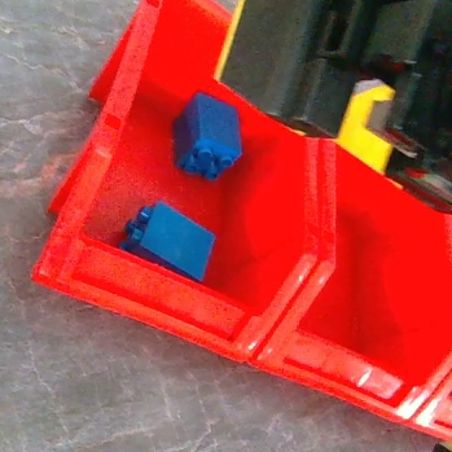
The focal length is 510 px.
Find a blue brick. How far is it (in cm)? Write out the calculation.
Pixel: (207, 128)
Edges: (203, 93), (210, 179)
Span in the image = √((210 - 203)² + (179 - 93)²) = 86 px
Real span ≈ 5.4 cm
Distance = focal length · real span / span in the image = 510 · 5.4 / 86 = 32.0 cm
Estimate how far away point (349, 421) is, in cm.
32.9
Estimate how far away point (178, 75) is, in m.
0.320
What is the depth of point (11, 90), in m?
0.291
